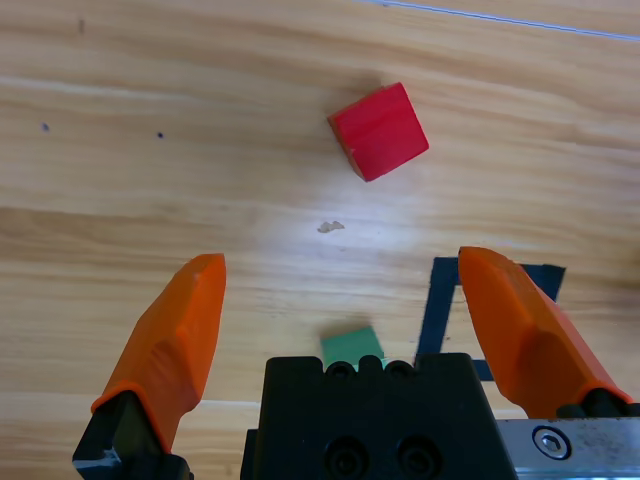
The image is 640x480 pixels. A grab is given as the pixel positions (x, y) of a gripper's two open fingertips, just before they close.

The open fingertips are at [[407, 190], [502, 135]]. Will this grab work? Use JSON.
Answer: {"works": false, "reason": "misses"}

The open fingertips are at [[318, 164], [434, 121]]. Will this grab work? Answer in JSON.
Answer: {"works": true}

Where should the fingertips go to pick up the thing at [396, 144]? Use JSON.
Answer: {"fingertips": [[326, 156], [417, 107]]}

